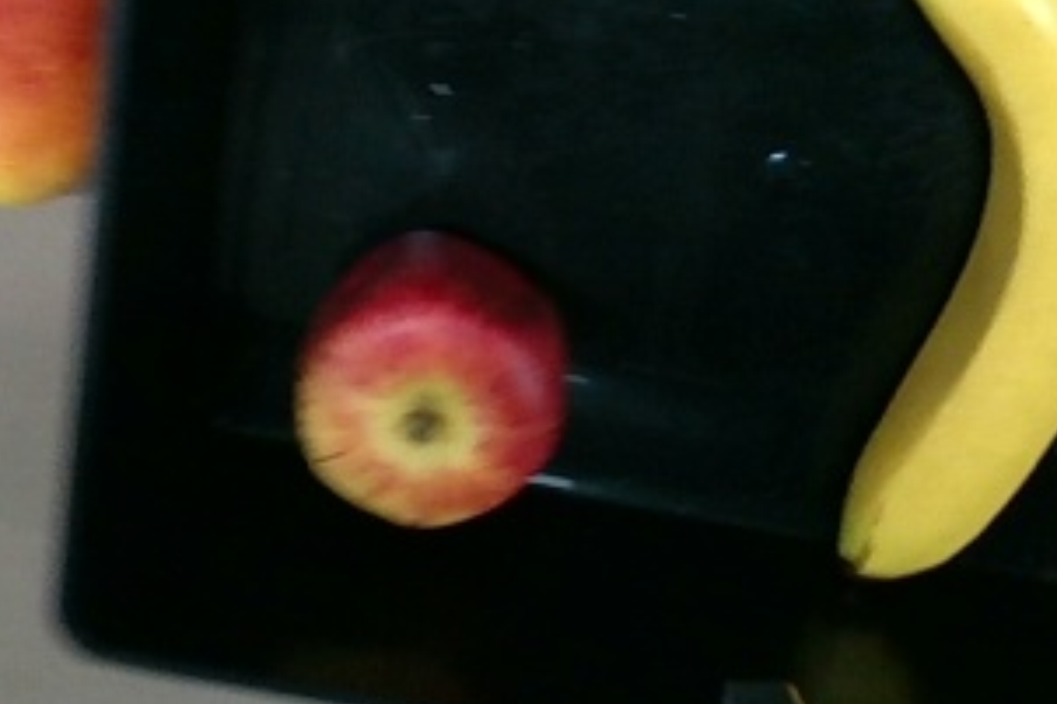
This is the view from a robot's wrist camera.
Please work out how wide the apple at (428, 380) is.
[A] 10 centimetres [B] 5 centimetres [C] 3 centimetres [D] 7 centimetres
D

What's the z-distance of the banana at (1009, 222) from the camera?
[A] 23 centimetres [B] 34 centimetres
B

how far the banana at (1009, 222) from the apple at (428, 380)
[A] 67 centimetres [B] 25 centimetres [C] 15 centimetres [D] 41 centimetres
C

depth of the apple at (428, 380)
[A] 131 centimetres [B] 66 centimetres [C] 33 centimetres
C

